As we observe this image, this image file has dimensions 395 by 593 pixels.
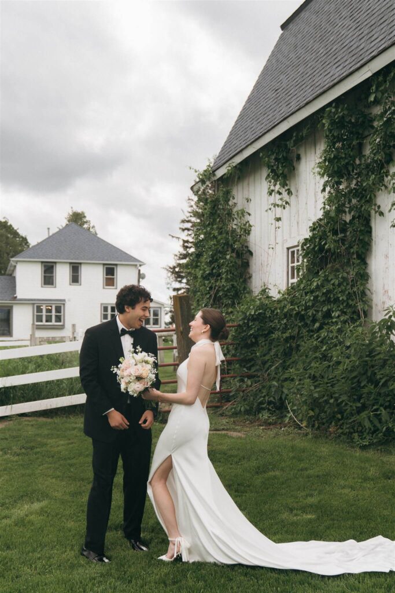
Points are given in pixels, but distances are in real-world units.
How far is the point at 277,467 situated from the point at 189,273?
9601 mm

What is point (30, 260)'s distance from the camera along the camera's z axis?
1532 inches

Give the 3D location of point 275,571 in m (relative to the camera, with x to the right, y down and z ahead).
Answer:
(0.56, 1.99, 4.03)

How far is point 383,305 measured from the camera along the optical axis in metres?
9.01

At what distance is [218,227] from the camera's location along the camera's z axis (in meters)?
13.7

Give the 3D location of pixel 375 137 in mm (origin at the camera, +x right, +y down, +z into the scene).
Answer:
(2798, -2494, 8742)

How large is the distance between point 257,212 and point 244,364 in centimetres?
364

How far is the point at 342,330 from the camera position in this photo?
9.27 metres

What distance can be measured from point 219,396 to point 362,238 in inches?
172

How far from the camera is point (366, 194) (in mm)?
9188

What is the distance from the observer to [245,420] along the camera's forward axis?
33.3 ft

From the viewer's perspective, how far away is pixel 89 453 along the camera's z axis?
7652 mm

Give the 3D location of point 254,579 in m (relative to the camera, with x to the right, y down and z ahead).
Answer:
(0.40, 1.97, 3.88)

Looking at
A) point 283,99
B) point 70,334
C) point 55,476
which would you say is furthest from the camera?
point 70,334

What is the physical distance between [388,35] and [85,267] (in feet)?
109

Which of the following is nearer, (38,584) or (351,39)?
(38,584)

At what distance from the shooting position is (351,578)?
12.7ft

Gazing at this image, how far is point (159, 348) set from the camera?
8.51 metres

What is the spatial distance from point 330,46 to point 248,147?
2588mm

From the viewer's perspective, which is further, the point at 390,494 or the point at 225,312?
the point at 225,312

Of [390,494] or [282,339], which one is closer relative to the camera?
[390,494]

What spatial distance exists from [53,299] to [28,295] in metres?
1.73

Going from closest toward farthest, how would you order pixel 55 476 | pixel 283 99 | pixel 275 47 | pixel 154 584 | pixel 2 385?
1. pixel 154 584
2. pixel 55 476
3. pixel 2 385
4. pixel 283 99
5. pixel 275 47
